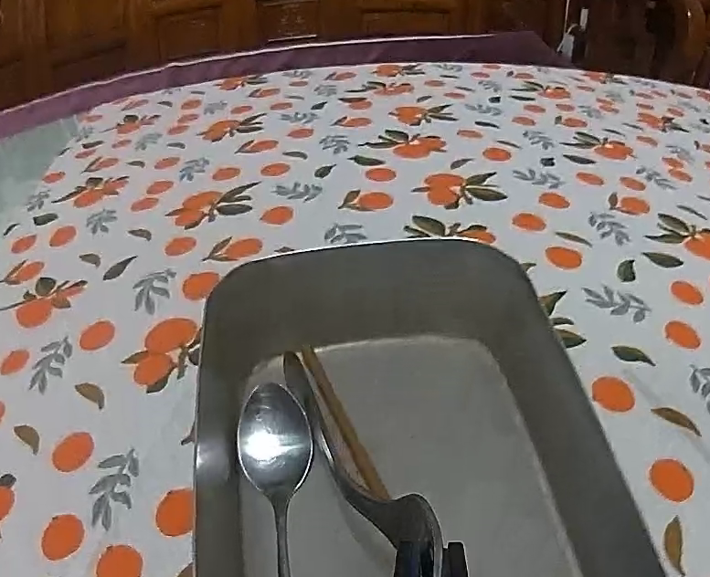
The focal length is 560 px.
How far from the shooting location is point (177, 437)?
225 millimetres

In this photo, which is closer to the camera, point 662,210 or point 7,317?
point 7,317

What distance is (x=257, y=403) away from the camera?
0.726 feet

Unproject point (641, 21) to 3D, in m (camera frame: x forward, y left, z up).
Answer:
(0.784, -0.446, 0.480)

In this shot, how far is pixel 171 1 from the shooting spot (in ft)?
3.58

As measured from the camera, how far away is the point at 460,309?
246 millimetres

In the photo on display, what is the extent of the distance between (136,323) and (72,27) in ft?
3.81

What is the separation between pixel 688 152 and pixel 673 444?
1.181 ft

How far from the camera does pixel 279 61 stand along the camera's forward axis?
1029 millimetres

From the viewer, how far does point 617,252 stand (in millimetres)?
315

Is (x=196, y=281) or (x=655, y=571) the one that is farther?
(x=196, y=281)

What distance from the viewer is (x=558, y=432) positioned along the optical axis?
0.19 m

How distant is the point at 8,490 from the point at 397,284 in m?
0.20

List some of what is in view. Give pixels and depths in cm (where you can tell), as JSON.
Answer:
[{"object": "steel tray", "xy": [556, 366], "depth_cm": 18.7}, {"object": "brown chopstick", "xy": [345, 430], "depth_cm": 21.9}, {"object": "metal spoon", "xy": [404, 518]}]

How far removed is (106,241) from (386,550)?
278 millimetres

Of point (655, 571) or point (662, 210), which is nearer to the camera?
point (655, 571)

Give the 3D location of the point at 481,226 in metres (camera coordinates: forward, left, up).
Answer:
(0.336, -0.075, 0.039)

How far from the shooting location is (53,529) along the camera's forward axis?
191 millimetres
